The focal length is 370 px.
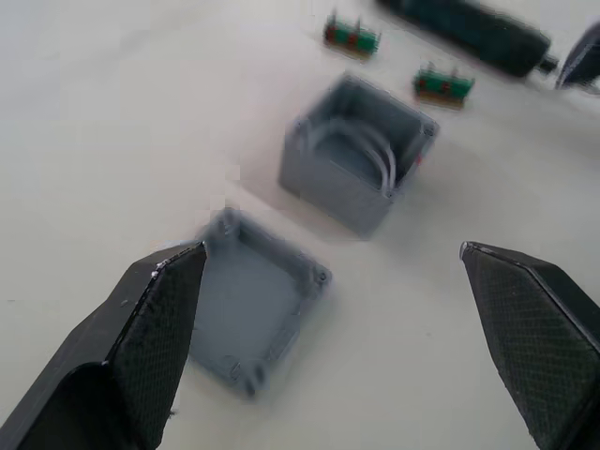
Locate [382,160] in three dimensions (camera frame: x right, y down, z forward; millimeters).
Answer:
(53, -43, 241)

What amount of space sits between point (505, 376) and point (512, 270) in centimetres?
2.4

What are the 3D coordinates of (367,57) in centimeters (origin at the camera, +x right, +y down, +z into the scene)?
(5.8, -14.5, 31.4)

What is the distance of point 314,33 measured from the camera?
32.3 cm

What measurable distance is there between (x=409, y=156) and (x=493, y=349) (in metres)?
0.169

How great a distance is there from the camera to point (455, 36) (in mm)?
332

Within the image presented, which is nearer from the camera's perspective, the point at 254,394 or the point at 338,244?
the point at 254,394

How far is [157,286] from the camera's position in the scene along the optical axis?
0.225 feet

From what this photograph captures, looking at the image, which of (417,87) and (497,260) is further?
(417,87)

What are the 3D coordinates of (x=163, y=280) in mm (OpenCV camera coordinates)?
(-27, 11, 72)

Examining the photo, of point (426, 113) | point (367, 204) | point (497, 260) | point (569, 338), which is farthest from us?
point (426, 113)

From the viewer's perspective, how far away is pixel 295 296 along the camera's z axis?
0.653 feet

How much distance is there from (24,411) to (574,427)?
86 millimetres

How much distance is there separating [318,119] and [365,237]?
8.1 cm

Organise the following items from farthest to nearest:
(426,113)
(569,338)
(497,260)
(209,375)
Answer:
1. (426,113)
2. (209,375)
3. (497,260)
4. (569,338)

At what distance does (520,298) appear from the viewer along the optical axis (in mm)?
75

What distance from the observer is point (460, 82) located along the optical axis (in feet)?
0.968

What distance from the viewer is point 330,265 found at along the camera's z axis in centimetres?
21.4

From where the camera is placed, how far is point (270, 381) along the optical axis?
6.89 inches

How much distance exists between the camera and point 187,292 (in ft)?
0.278

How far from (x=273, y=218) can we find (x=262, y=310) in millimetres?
58

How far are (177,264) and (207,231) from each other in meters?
0.128

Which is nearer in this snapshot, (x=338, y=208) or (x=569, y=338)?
(x=569, y=338)
